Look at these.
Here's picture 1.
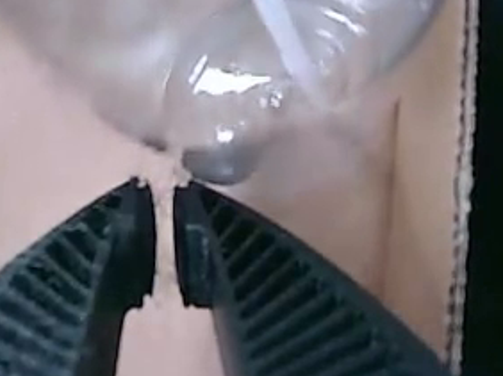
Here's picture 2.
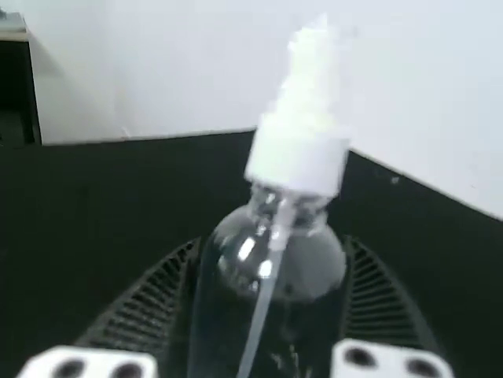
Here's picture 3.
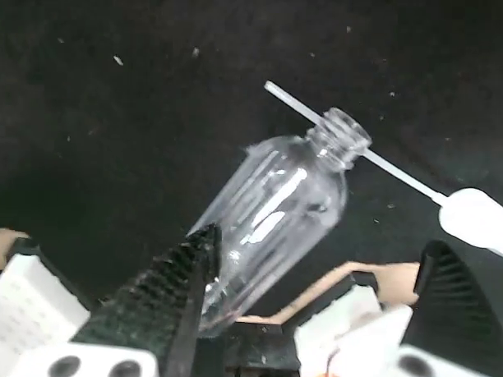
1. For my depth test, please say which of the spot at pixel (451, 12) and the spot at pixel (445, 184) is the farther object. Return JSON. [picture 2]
{"value": "spot at pixel (445, 184)"}
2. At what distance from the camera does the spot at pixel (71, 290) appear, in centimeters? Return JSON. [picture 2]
{"value_cm": 18.3}
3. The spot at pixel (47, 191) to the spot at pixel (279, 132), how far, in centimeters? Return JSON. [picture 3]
{"value_cm": 10.6}
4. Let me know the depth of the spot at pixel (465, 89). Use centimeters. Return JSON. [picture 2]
{"value_cm": 33.6}
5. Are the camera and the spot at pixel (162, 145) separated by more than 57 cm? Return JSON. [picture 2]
{"value": false}
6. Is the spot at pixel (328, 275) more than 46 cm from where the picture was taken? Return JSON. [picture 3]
{"value": false}
